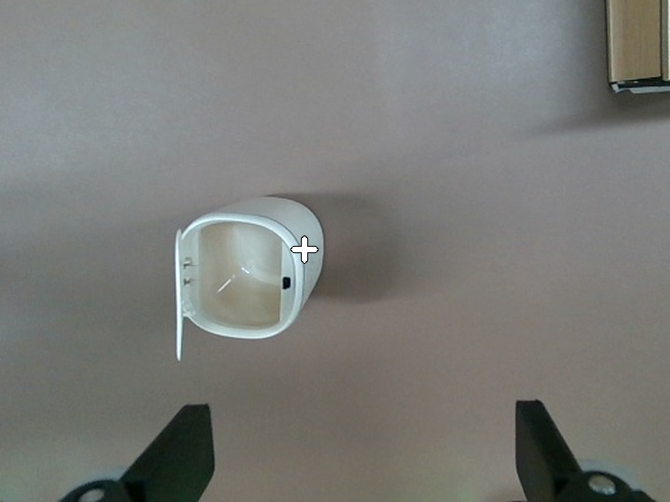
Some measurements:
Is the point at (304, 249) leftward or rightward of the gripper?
Left
